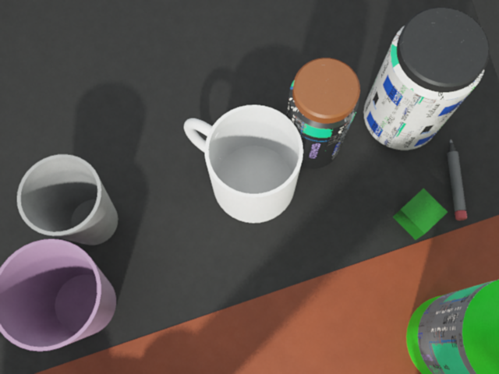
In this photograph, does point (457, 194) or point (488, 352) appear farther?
point (457, 194)

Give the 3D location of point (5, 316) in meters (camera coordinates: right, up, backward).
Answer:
(-0.204, -0.109, -0.467)

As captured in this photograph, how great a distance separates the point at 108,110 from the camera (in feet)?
2.042

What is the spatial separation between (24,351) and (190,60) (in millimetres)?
356

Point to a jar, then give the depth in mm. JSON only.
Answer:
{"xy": [426, 76], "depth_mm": 462}

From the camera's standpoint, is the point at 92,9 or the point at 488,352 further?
the point at 92,9

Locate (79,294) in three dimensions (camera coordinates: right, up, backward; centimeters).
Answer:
(-17.2, -10.9, -56.2)

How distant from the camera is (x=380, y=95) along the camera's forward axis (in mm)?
537

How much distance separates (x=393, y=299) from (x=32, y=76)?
466 mm

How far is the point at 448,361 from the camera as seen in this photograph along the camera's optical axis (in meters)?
0.439

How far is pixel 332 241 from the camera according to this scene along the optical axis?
1.898 ft

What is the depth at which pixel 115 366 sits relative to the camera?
1.790 ft

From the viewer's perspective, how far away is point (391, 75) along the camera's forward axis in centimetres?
49.7

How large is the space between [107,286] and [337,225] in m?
0.240

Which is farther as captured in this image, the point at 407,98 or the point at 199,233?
the point at 199,233

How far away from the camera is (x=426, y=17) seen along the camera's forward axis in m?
0.478

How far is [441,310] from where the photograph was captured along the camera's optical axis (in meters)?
0.466

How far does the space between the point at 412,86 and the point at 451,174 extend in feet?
0.498
